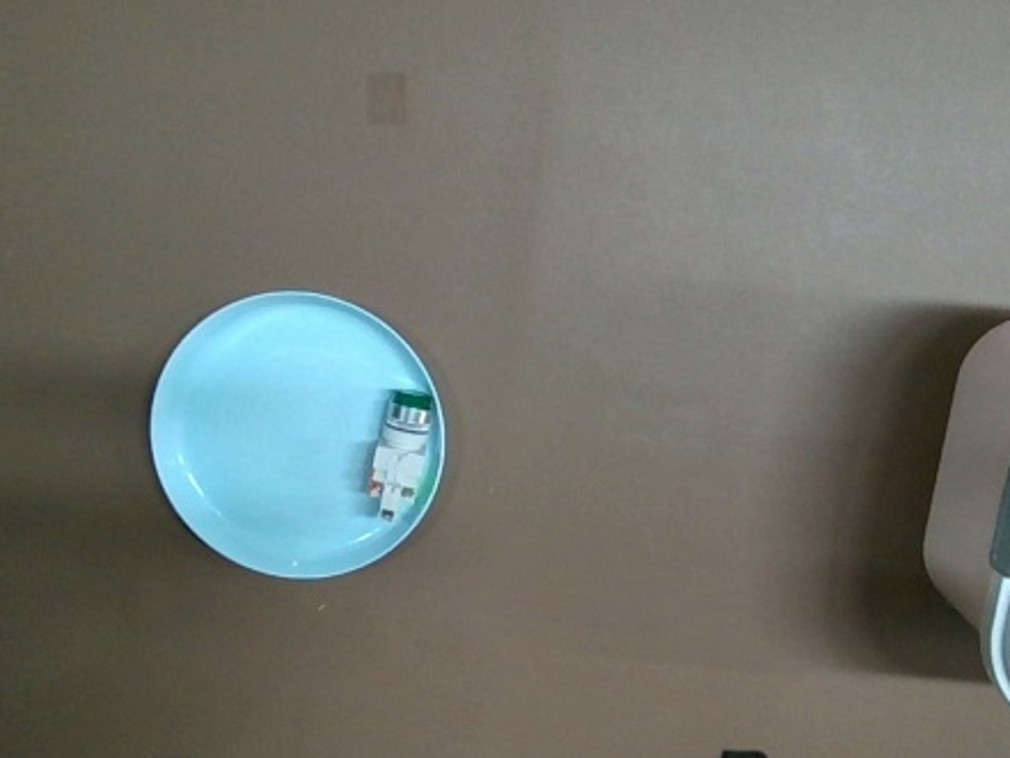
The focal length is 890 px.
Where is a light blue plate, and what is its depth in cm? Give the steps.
Position in the image: (273, 395)
Edge pixels: (152, 435), (443, 435)
Size in pixels = 443 - 152 = 291 px
Actual size ~ 18.5 cm
Depth = focal length * actual size / size in pixels = 890 * 18.5 / 291 = 56.6 cm
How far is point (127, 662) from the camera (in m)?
0.605
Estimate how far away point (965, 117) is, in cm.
54.5
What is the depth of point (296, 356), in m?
0.563
